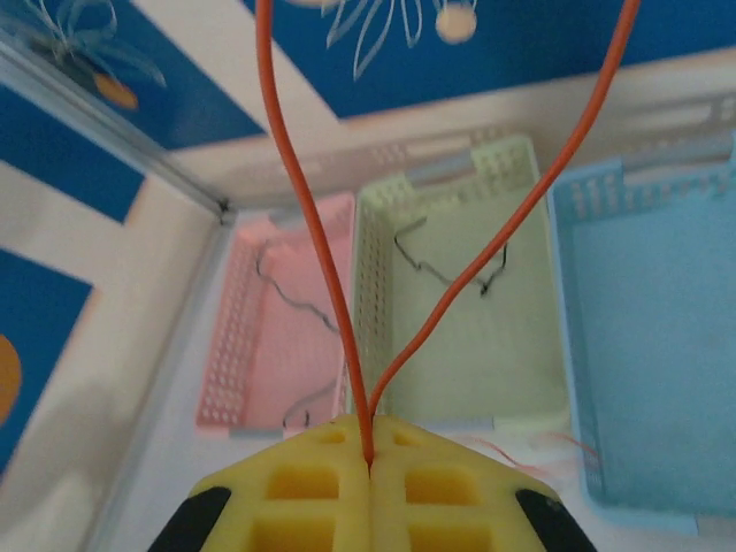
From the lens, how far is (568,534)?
54mm

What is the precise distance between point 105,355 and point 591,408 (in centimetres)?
71.5

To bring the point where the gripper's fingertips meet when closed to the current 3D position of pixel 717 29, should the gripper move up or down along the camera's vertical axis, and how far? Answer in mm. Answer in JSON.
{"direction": "up", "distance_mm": 220}

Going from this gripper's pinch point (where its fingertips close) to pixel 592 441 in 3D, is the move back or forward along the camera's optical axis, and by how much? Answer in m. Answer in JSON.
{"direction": "forward", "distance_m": 0.283}

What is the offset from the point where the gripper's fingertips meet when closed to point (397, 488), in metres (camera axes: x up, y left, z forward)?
(0.003, -0.003, -0.029)

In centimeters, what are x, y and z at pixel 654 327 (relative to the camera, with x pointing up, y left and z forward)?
(-4.6, -26.2, 40.6)

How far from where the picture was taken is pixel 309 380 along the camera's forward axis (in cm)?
57.9

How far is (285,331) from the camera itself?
634 millimetres

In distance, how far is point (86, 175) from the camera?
0.704m

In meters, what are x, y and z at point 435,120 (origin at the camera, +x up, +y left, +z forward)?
(0.179, -0.080, 0.517)

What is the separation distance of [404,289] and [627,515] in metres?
0.326

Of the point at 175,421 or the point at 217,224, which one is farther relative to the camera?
the point at 217,224

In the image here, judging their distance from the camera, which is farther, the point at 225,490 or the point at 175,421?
the point at 175,421

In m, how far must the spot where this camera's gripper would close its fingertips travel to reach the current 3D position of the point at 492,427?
0.307

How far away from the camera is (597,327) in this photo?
43.1cm

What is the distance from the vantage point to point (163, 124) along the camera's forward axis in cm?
68.8

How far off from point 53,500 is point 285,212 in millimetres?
569

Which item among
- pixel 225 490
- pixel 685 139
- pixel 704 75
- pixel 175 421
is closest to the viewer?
pixel 225 490

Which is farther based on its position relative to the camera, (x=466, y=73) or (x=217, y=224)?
(x=217, y=224)

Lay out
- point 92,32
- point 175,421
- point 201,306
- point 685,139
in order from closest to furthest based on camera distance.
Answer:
1. point 685,139
2. point 92,32
3. point 175,421
4. point 201,306

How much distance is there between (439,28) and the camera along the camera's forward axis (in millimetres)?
402

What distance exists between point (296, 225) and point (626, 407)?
445 millimetres

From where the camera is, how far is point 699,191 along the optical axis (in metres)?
0.413

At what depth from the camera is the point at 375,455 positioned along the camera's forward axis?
0.073 m

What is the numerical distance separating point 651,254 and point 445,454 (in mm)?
446

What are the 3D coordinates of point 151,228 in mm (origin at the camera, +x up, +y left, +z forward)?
(85, 379, 795)

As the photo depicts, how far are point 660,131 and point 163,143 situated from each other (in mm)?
699
